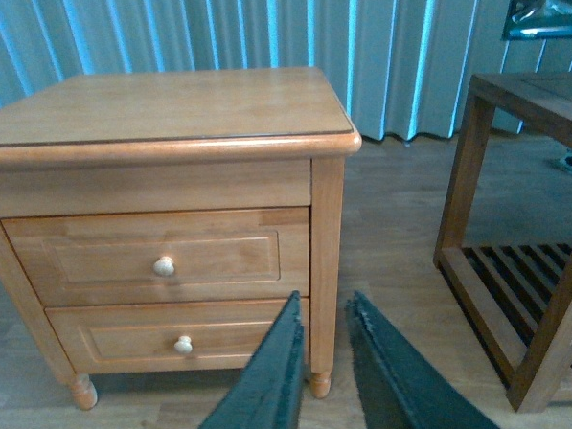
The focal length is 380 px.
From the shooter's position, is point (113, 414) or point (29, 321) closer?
point (29, 321)

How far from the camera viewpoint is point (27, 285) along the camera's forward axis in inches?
19.73

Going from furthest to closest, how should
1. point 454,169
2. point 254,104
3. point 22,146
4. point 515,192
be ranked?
point 515,192 > point 454,169 > point 254,104 > point 22,146

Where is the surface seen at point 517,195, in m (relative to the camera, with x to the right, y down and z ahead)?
(0.755, -0.061, 1.229)

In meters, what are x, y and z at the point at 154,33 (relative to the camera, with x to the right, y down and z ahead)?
(-0.486, -0.672, 1.402)

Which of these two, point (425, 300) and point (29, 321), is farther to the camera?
point (425, 300)

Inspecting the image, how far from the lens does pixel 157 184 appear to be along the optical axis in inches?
16.93

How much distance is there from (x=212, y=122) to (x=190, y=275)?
0.20 meters

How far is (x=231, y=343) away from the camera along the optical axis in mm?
574

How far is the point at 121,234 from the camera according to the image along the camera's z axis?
0.46m

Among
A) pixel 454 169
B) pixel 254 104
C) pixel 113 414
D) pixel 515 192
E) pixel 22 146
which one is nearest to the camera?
pixel 22 146

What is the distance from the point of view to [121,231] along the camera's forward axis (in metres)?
0.46

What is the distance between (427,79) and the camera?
151.0 cm

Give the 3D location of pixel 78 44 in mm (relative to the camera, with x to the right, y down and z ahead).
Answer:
(-774, -634, 1408)

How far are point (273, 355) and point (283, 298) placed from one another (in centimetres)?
46.6

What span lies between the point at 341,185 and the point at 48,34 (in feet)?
4.82

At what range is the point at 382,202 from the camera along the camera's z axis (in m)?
1.22

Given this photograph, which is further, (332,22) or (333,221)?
(332,22)

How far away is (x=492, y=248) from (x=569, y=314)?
1.381 feet

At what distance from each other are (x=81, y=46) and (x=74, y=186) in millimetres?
1275

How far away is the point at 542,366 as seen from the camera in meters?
0.57

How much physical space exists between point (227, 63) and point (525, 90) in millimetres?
1130

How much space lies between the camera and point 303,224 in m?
0.47
